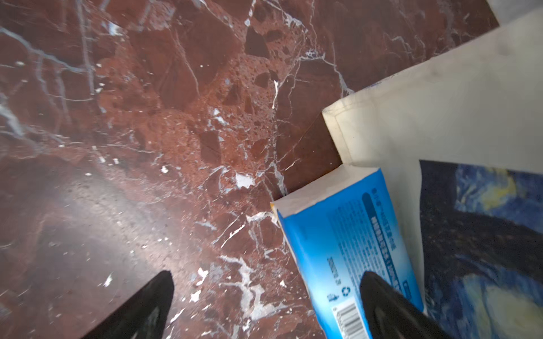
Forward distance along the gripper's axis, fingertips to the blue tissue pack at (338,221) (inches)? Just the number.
2.0
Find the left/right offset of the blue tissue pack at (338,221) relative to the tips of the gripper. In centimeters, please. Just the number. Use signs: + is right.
+5.5
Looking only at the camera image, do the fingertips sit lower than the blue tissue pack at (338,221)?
yes
